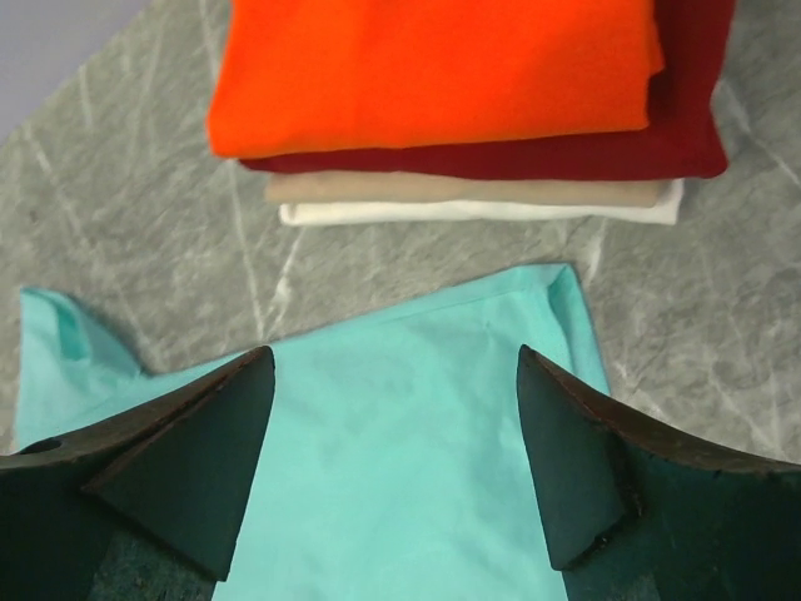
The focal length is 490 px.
How far should the end effector advance along its axis to be level with the teal cloth at pixel column 393, row 491? A rough figure will do.
Answer: approx. 0.04 metres
